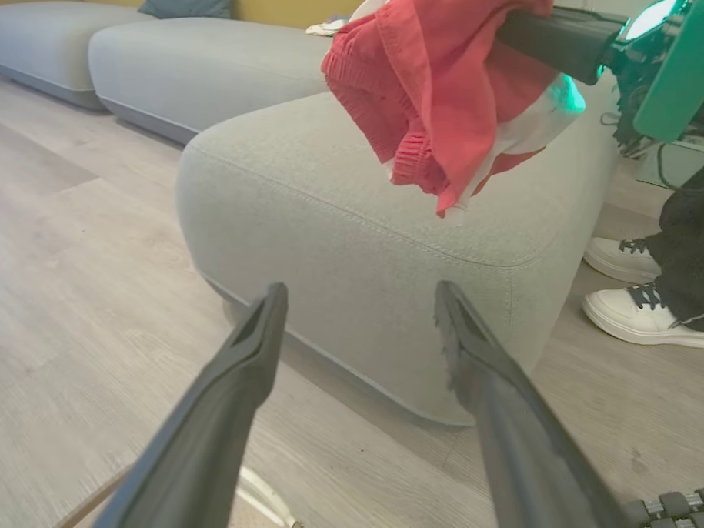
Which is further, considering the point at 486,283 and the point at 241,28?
the point at 241,28

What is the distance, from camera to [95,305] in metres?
0.750

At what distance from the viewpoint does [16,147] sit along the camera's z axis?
4.360 feet

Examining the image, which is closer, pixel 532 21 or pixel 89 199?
pixel 532 21

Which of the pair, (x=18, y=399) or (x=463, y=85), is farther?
(x=18, y=399)

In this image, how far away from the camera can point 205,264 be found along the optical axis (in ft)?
2.043

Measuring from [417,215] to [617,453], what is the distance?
50.2 centimetres

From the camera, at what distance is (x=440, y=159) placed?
0.619 feet

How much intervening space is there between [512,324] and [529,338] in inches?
1.57

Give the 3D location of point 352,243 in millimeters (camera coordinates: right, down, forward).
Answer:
(-1, -22, 407)

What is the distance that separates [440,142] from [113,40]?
1587 mm

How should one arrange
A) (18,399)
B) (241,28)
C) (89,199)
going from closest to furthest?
(18,399)
(89,199)
(241,28)

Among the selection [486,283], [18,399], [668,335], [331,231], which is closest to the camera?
[486,283]

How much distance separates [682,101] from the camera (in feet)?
0.441

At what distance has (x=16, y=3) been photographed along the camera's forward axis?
1858 millimetres

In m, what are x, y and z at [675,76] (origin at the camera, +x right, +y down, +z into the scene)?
(0.122, -0.071, 0.130)

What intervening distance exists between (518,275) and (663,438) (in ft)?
1.562

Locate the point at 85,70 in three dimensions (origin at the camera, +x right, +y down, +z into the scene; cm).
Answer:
(-105.8, -76.6, 147.4)

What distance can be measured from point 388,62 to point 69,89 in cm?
188.9

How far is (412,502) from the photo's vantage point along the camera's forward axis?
496mm

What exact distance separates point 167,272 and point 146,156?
0.675 metres

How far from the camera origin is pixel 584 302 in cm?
77.5

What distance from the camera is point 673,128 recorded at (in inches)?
5.59
